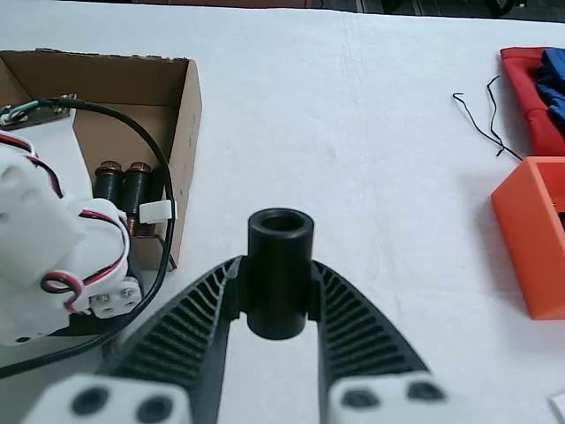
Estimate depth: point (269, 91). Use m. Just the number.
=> 0.376
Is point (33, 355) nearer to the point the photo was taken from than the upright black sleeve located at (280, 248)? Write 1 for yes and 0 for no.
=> 0
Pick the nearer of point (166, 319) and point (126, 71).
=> point (166, 319)
